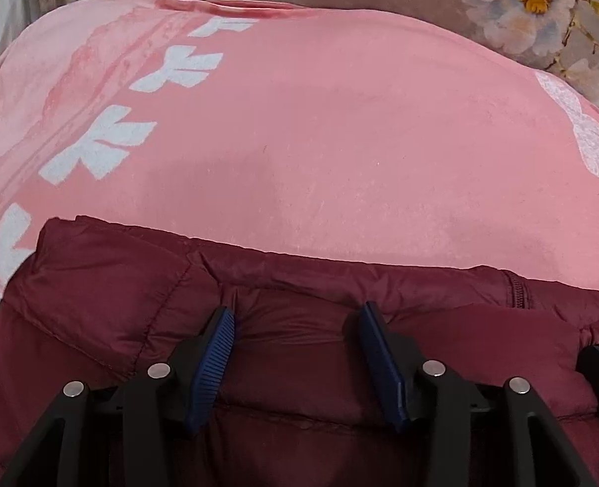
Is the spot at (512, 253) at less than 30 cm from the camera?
yes
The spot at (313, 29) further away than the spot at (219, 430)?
yes
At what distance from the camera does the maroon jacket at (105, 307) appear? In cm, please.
10.4
